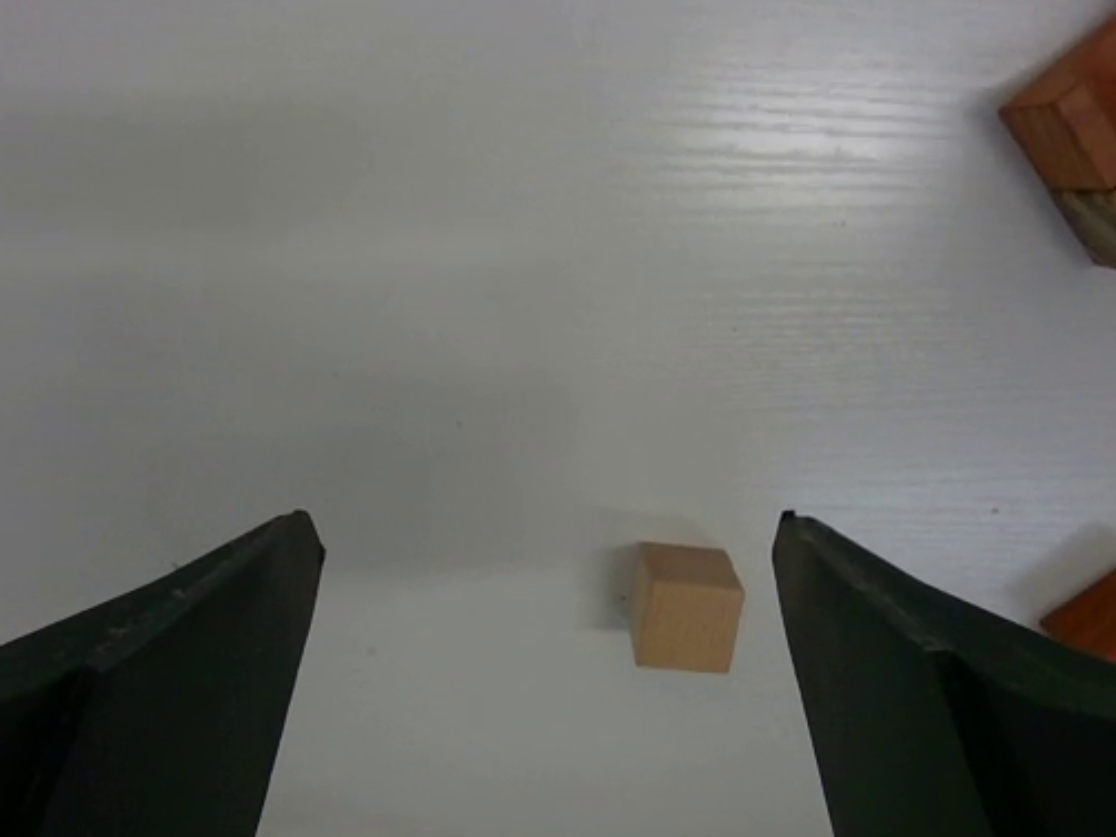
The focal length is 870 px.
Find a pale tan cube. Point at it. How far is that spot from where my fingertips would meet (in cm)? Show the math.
Where the fingertips would meet: at (541, 533), depth ≈ 14.9 cm
Pale tan cube: at (688, 596), depth ≈ 26.0 cm
Forward = object depth − fingertip depth = 26.0 − 14.9 = 11.1 cm
Right of the fingertips ≈ 3.9 cm
Down from the fingertips ≈ 3.2 cm
Total distance = √(forward² + right² + down²) = √(11.1² + 3.9² + 3.2²) = 12.2 cm
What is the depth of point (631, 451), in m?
0.276
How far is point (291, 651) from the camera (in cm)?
13.8
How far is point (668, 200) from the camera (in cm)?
25.5
